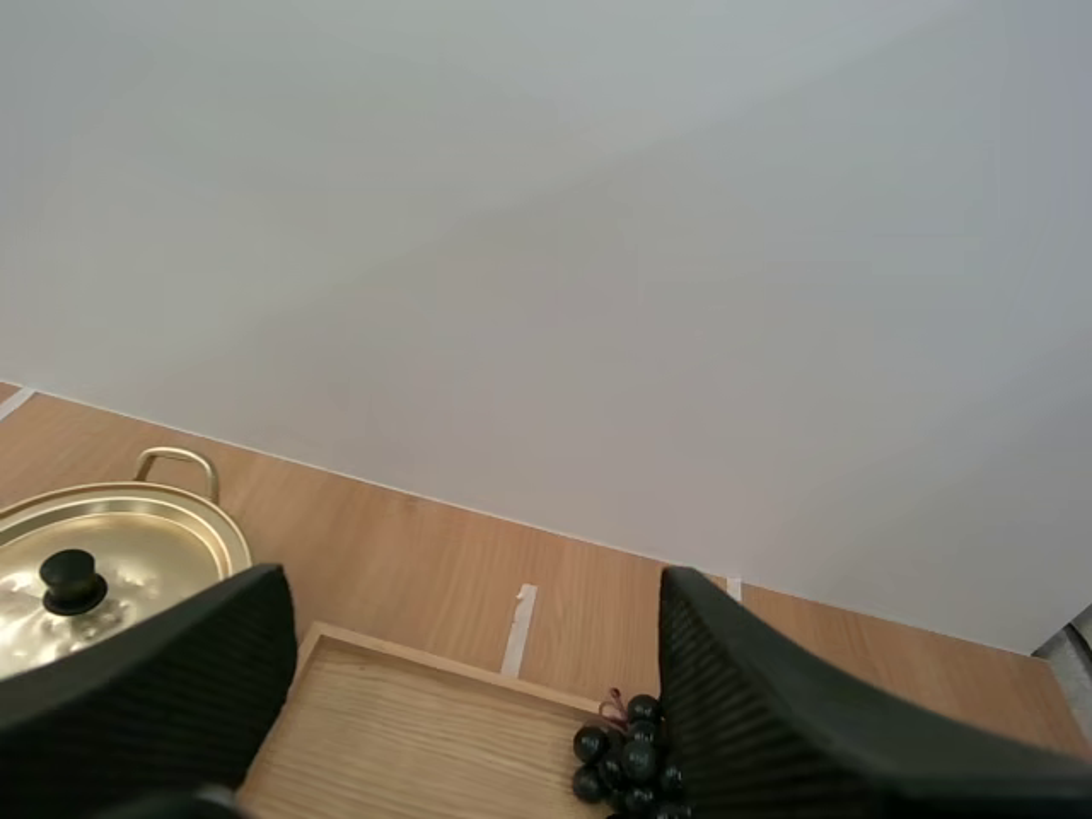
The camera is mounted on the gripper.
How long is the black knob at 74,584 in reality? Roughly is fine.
Lengthwise, the black knob at 74,584 comes in at around 34 millimetres.

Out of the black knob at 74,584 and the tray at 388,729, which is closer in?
Of the two, the black knob at 74,584 and the tray at 388,729, the one nearest the camera is the black knob.

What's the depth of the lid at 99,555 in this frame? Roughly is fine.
The camera is separated from the lid at 99,555 by 372 millimetres.

